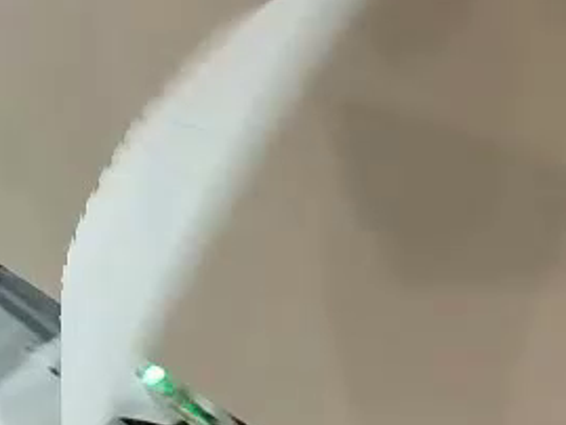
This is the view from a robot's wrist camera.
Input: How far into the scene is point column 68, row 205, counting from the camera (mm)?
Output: approximately 546 mm
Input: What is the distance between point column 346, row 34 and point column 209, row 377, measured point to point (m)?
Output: approximately 0.332 m
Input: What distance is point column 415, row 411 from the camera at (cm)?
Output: approximately 39.5 cm
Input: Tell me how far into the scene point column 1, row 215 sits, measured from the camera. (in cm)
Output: approximately 65.7 cm
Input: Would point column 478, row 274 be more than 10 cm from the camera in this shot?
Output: yes
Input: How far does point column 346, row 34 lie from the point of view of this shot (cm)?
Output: approximately 28.8 cm
